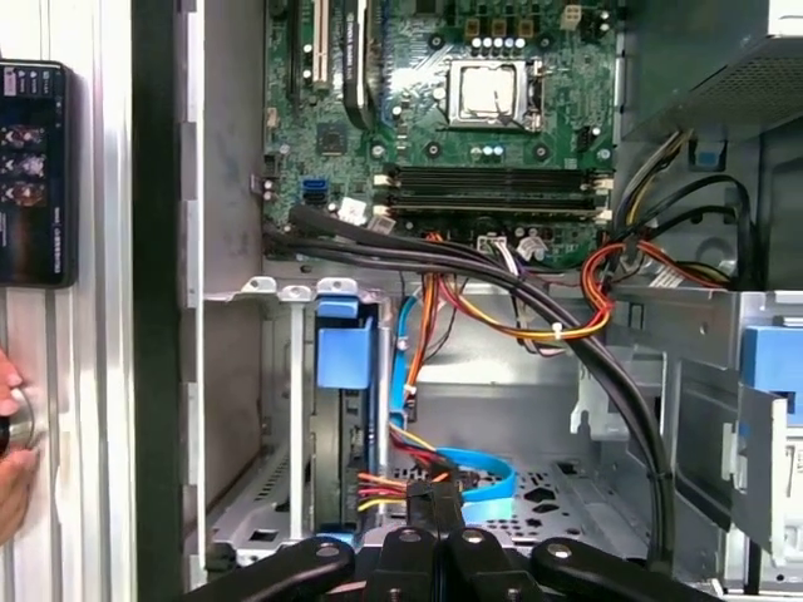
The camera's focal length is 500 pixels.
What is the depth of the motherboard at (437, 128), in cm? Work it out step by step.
Actual span ≈ 24.2 cm
Edges: (264, 124), (612, 134)
Span in pixels = √((612 - 264)² + (134 - 124)²) = 348 px
Distance from the camera = focal length · actual span / span in pixels = 500 · 24.2 / 348 = 34.8 cm
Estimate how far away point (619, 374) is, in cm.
25.5
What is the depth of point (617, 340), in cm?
32.7
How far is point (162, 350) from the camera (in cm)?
20.1
